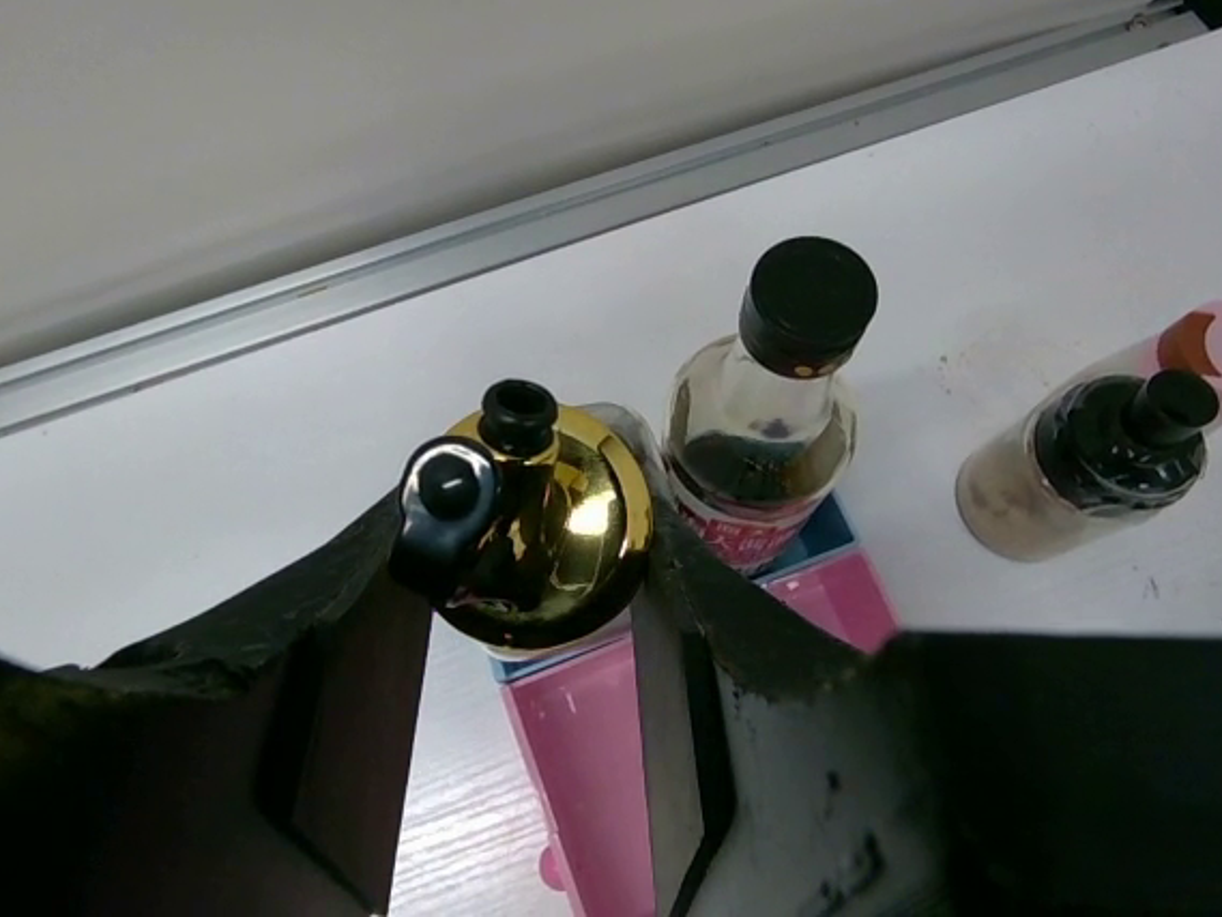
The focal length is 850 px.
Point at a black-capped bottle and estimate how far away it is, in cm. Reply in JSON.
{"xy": [761, 421], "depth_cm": 24.1}
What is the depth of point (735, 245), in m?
0.505
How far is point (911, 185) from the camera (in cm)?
51.6
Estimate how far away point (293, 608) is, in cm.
8.8
